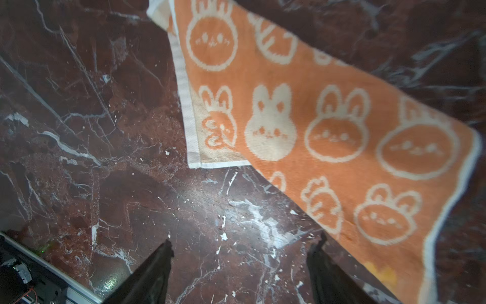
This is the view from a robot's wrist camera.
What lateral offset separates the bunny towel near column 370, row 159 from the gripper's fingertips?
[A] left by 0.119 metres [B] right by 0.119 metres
B
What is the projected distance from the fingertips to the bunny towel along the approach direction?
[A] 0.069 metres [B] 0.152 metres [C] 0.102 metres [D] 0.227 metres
A
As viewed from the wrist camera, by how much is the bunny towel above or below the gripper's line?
up by 0.015 metres
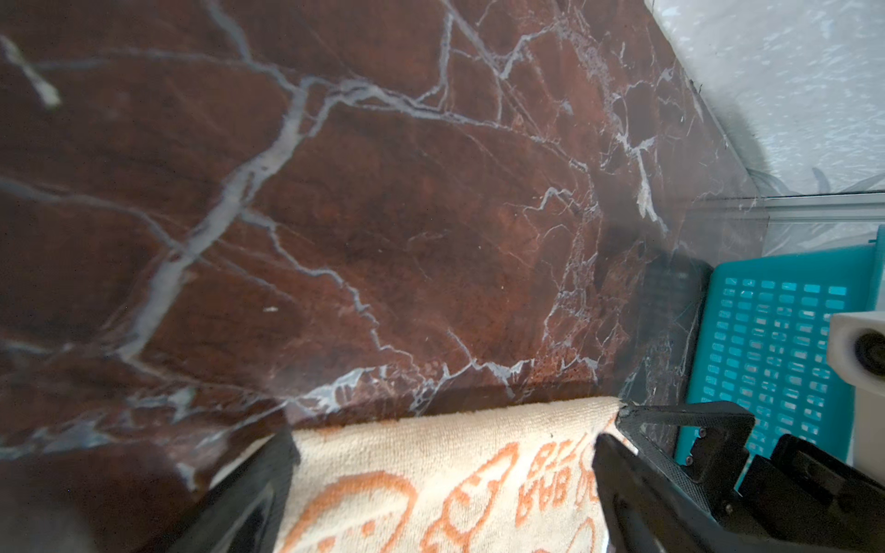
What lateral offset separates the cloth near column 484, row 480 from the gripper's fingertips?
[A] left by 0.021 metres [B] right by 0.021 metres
B
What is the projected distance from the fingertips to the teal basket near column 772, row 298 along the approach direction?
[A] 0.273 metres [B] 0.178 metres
B
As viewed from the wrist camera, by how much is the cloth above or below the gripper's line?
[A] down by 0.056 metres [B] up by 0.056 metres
A
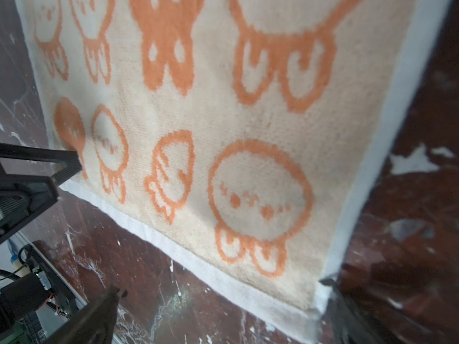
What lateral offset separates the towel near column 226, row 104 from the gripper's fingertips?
right by 0.004 metres
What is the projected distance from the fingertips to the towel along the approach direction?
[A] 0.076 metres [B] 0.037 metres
B
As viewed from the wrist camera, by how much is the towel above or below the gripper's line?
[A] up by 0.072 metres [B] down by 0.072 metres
A
